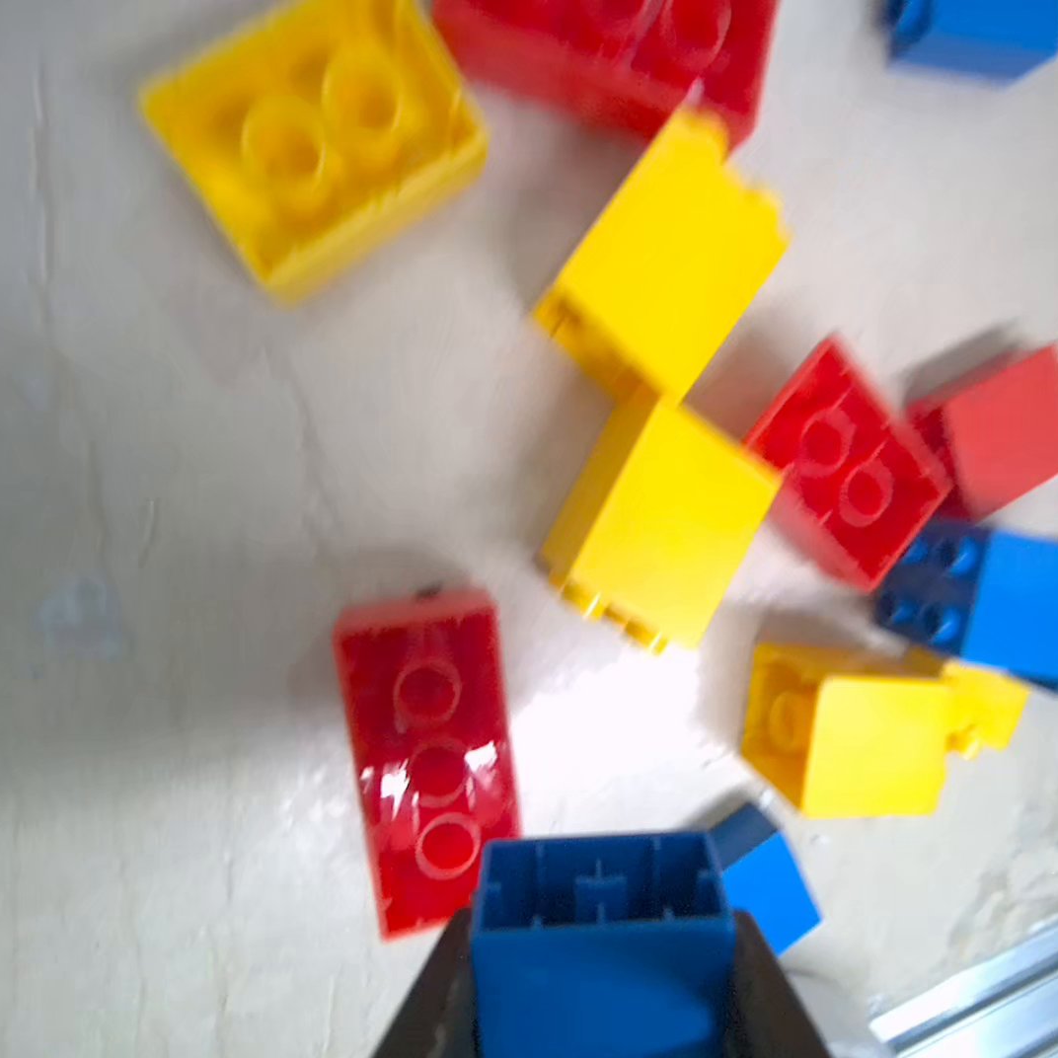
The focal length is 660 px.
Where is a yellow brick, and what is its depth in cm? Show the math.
Location: (673, 261)
Edge pixels: (602, 213), (742, 312)
Size in the image = sqrt((742 - 602)^2 + (312 - 213)^2) = 171 px
True size ≈ 3.2 cm
Depth = focal length * true size / size in the image = 660 * 3.2 / 171 = 12.4 cm
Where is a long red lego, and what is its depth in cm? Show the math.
Location: (416, 651)
Edge pixels: (357, 773), (509, 748)
Size in the image = sqrt((509 - 357)^2 + (773 - 748)^2) = 154 px
True size ≈ 3.0 cm
Depth = focal length * true size / size in the image = 660 * 3.0 / 154 = 12.9 cm
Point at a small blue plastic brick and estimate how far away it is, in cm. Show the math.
Location: (600, 915)
Edge pixels: (477, 996), (728, 982)
Size in the image = sqrt((728 - 477)^2 + (996 - 982)^2) = 251 px
True size ≈ 3.0 cm
Depth = focal length * true size / size in the image = 660 * 3.0 / 251 = 7.9 cm
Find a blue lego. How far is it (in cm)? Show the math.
Location: (989, 598)
Edge pixels: (971, 662), (1006, 531)
Size in the image = sqrt((1006 - 971)^2 + (662 - 531)^2) = 136 px
True size ≈ 3.1 cm
Depth = focal length * true size / size in the image = 660 * 3.1 / 136 = 15.0 cm
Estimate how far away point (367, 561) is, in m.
0.149
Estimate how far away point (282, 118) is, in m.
0.115
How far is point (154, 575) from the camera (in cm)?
13.8
